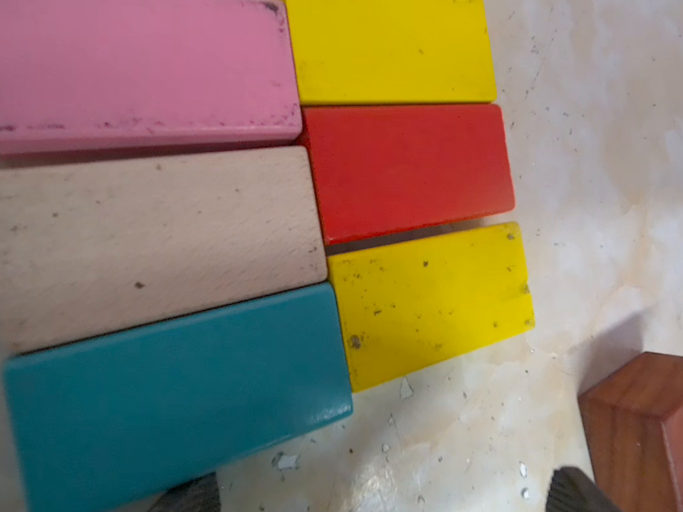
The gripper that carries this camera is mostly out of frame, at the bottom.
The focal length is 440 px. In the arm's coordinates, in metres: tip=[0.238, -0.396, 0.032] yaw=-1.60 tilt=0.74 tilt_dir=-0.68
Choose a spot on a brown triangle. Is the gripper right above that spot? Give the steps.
Brown triangle: at (652, 450)
Going straight down, the gripper lands at: (337, 464)
Gap right in the picture ~ 0.099 m
Gap up in the picture ~ -0.006 m, ignoring height (the point only appears above the landing spot because of the viewpoint)
Picture right, in the arm's axes = (cos(yaw), sin(yaw)) = (cos(-1.60), sin(-1.60)) = (-0.029, -1.000)
Picture up, in the arm's axes = (-sin(yaw), cos(yaw)) = (1.000, -0.029)
Move = gap right * picture right + gap up * picture up = 0.099 * (-0.029, -1.000) + (-0.006) * (1.000, -0.029) = (-0.009, -0.099) m
Target = tip + move = (0.238, -0.396) + (-0.009, -0.099) = (0.229, -0.495) m
Distance to move = sqrt((-0.009)**2 + (-0.099)**2) = 0.099 m
Lined up (within 0.02 m)? 0.099 >= 0.02, so no
